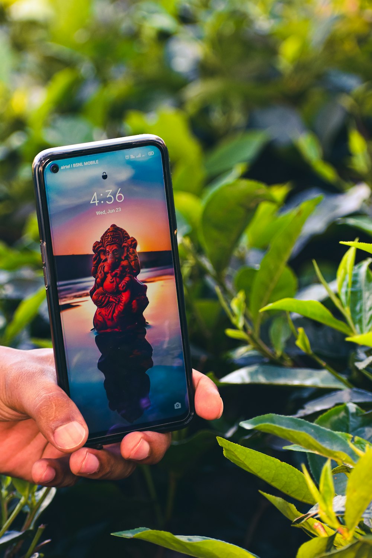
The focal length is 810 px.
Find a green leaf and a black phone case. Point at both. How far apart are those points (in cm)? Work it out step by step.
Green leaf: at (278, 258), depth ~ 46.3 cm
Black phone case: at (52, 272), depth ~ 44.6 cm
Offset in the image plane ~ 12.6 cm
Depth offset = 46.3 - 44.6 = 1.7 cm
Distance = sqrt(offset in the image plane**2 + depth offset**2) = sqrt(12.6**2 + 1.7**2) = 12.7 cm
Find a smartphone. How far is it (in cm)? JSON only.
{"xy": [115, 284], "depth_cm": 45.1}
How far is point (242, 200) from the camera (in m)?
0.490
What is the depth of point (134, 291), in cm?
45.4
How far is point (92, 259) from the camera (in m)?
0.450
